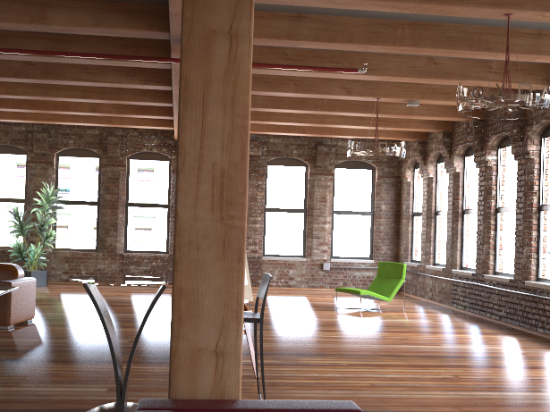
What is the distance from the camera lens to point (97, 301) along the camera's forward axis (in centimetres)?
501

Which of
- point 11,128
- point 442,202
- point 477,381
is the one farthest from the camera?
point 11,128

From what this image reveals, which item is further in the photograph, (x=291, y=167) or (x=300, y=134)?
(x=291, y=167)

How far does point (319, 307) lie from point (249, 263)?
3.96 m

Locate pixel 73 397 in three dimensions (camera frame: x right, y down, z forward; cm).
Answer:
(-147, 140, 577)

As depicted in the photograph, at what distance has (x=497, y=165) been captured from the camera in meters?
12.4

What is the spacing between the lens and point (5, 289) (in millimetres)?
8263

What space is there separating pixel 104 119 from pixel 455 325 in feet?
24.5

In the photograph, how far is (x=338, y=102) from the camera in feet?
40.2

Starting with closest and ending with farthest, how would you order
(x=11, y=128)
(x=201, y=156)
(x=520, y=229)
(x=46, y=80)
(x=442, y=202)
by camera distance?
(x=201, y=156)
(x=46, y=80)
(x=520, y=229)
(x=442, y=202)
(x=11, y=128)

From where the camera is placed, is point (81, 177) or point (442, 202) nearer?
point (442, 202)

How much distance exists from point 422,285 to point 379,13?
8.72 metres

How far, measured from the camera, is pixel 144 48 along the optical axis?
9.01m

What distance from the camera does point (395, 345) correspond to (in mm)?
9038

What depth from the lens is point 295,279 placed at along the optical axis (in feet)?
55.8

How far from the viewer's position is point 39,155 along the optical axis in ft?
53.6

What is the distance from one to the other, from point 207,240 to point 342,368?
450cm

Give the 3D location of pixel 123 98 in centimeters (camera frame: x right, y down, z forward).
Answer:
(-226, -160, 1187)

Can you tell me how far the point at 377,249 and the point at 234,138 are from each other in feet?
46.9

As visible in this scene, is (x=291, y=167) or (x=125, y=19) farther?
(x=291, y=167)

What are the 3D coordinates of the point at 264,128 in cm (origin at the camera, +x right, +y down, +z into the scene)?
(-20, -148, 1507)

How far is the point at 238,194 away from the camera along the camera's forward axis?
3215mm

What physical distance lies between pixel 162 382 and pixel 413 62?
16.5ft
